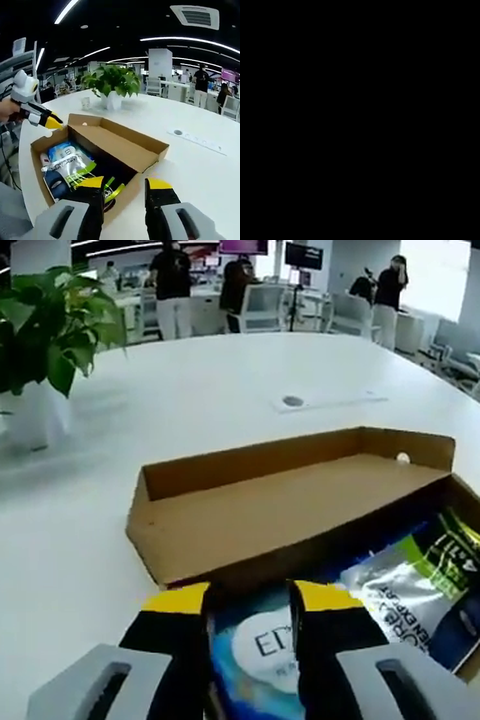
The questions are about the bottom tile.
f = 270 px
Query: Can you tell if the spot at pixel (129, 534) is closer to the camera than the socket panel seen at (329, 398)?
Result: Yes
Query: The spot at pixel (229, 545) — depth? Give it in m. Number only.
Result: 0.182
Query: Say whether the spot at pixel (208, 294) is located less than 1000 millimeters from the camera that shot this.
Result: No
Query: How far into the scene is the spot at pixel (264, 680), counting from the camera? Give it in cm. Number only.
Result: 15.3
